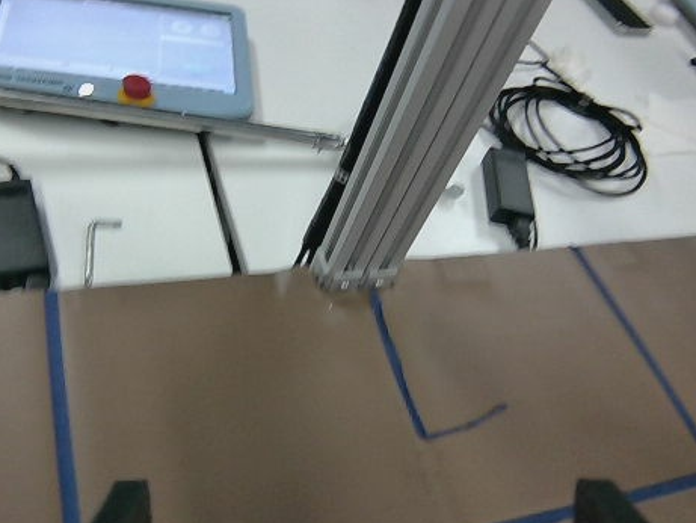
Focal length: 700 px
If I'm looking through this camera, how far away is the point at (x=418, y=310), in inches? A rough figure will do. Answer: Approx. 21 inches
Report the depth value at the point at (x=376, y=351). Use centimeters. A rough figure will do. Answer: Approx. 50 centimeters
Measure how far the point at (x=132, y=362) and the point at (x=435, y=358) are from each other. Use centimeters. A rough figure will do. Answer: Approx. 21 centimeters
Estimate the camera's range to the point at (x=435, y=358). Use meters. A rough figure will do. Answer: Approx. 0.51 meters
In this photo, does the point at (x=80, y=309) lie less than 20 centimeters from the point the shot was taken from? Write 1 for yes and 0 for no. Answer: 0
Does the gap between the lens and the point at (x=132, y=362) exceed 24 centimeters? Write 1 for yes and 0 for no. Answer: 1
